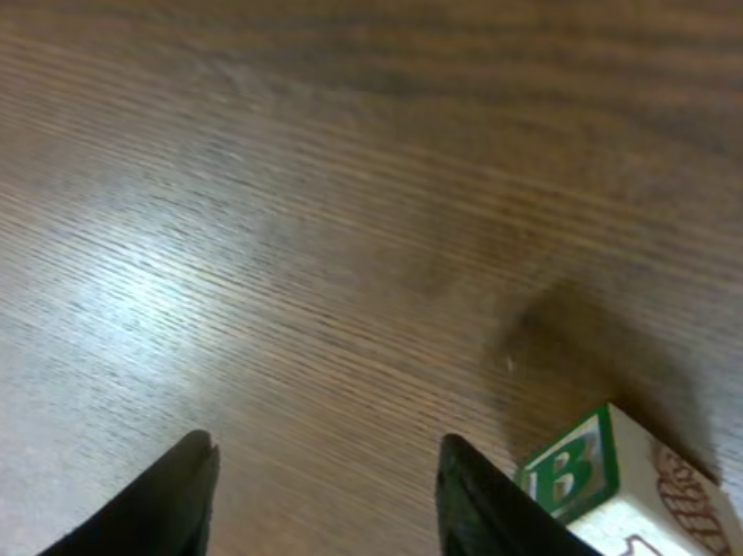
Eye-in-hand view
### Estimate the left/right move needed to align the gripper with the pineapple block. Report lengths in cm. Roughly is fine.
Right: 5 centimetres.

